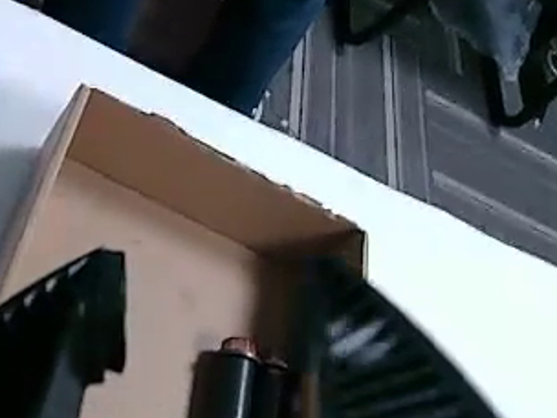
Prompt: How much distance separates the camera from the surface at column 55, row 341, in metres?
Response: Approx. 0.106 metres

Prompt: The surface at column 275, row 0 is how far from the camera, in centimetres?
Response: Approx. 116.4 centimetres

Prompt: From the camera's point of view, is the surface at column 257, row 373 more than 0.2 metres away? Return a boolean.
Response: True

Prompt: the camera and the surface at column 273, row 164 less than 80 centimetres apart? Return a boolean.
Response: True

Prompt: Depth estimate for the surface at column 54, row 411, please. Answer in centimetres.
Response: Approx. 9.9 centimetres

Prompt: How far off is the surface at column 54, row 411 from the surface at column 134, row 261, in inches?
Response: Approx. 11.7 inches

